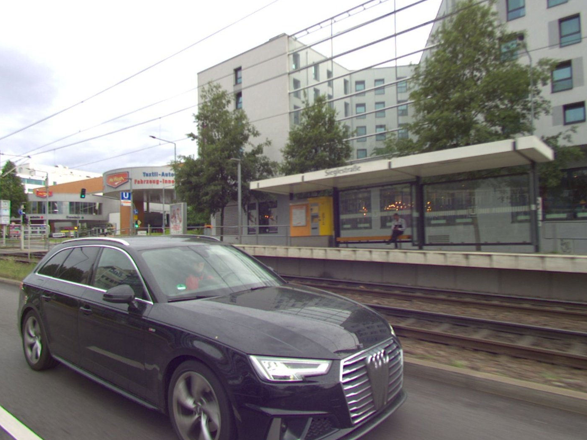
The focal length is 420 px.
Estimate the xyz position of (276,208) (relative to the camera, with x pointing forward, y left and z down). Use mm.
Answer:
(46335, 1882, -1194)

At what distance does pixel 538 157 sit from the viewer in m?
12.4

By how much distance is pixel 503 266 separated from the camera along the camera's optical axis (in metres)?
11.1

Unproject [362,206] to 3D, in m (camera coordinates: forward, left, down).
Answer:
(16.73, -2.72, -0.51)

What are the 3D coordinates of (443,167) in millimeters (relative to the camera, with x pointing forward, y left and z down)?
(13603, -4738, -1607)

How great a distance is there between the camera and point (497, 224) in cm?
3253

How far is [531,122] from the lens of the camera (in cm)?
2595

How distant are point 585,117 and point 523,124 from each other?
6307mm

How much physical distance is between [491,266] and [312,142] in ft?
70.9

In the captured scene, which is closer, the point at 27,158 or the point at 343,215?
the point at 343,215

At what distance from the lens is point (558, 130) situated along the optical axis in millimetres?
28560

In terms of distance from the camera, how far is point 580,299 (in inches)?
419

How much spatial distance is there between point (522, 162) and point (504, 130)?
526 inches

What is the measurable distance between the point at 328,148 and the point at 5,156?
77.2ft

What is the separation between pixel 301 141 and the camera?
33.4m

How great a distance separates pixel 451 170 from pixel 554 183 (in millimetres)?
12883

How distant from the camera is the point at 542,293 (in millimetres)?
11159

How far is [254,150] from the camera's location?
46212mm

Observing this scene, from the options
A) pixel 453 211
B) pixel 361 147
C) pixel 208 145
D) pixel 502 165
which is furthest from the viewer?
pixel 361 147

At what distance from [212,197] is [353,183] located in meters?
22.1

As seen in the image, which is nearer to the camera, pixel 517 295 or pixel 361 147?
pixel 517 295

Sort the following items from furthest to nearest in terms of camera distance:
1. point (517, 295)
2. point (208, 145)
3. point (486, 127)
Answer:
1. point (208, 145)
2. point (486, 127)
3. point (517, 295)

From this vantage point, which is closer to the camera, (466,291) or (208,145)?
(466,291)
